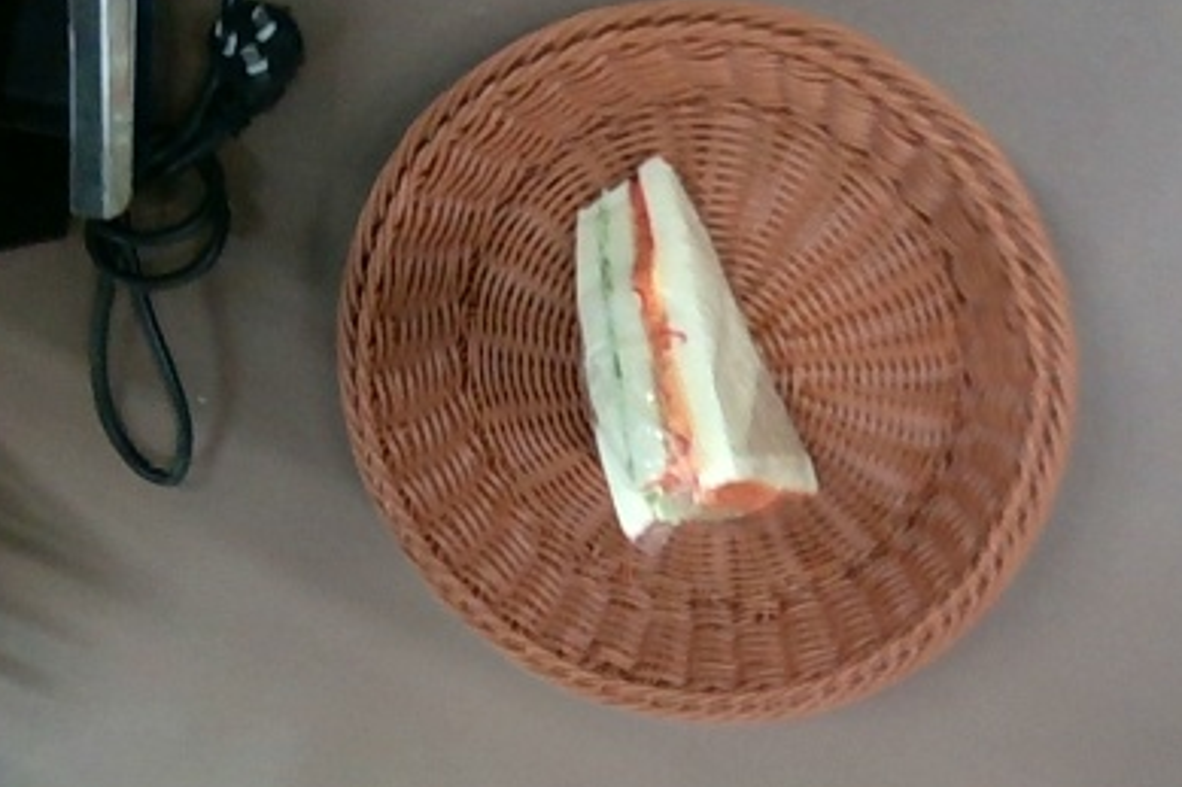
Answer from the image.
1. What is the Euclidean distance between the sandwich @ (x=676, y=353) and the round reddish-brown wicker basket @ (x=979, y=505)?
approx. 15 cm
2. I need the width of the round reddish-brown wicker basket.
approx. 29 cm
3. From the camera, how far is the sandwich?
approx. 42 cm
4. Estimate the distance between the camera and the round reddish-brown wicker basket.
approx. 48 cm
